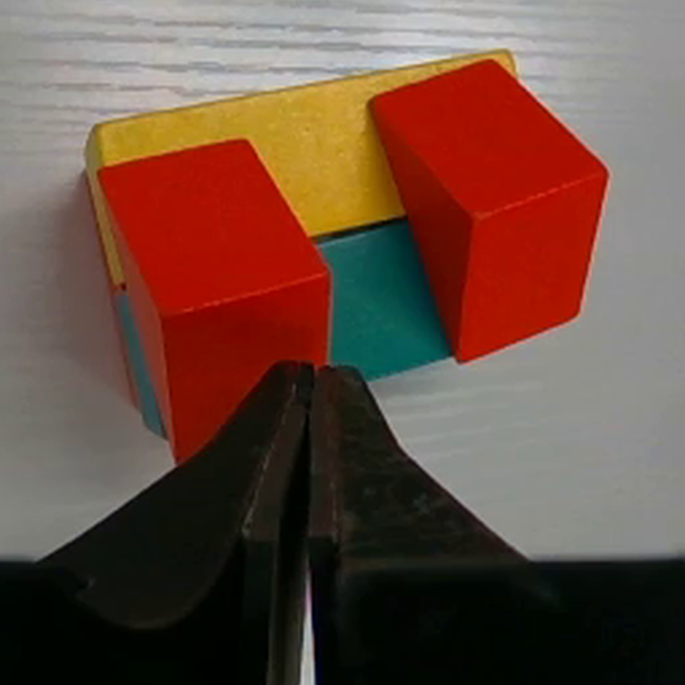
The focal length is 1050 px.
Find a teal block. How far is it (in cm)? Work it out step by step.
Location: (388, 331)
Opposite edges: (360, 232), (394, 370)
Size in pixels = √((394 - 360)² + (370 - 232)²) = 142 px
Real size ≈ 2.4 cm
Depth = focal length × real size / size in pixels = 1050 × 2.4 / 142 = 17.7 cm
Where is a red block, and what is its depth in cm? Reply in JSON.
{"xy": [500, 192], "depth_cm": 16.0}
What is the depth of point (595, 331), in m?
0.243
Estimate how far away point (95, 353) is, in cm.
20.7
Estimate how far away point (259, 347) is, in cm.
15.3
